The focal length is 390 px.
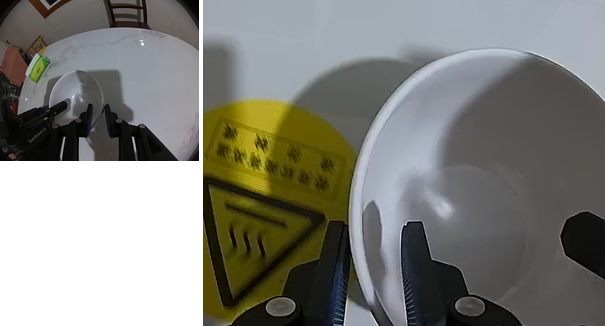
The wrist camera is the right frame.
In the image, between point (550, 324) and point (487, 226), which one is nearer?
point (550, 324)

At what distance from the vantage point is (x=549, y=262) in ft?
0.51

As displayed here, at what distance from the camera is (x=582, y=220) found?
130 millimetres

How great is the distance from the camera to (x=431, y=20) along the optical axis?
0.20 metres

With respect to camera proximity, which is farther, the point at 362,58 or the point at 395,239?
the point at 362,58

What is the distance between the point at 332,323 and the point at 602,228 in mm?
98

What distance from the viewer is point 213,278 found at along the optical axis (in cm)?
13.6

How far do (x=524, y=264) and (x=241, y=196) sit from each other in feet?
0.41

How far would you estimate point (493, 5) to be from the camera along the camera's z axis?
223mm

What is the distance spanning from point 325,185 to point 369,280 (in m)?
0.07

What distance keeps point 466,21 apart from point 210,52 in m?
0.14

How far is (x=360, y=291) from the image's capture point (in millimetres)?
151

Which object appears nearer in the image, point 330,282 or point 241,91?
point 330,282

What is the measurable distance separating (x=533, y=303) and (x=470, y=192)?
56 millimetres

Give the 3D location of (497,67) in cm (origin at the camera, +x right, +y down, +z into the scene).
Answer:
(3.4, -3.4, 13.3)

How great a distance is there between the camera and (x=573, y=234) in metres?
0.13

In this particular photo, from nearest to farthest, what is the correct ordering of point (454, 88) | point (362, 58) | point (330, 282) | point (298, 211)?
point (330, 282) → point (454, 88) → point (298, 211) → point (362, 58)

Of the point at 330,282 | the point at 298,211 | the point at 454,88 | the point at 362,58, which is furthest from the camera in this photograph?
the point at 362,58

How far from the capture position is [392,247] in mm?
149

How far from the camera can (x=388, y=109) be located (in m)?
0.11

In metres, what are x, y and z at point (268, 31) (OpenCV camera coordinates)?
(-0.067, -0.065, 0.174)

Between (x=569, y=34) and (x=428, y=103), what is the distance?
165mm

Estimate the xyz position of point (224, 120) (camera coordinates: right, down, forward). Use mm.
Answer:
(-79, -18, 156)
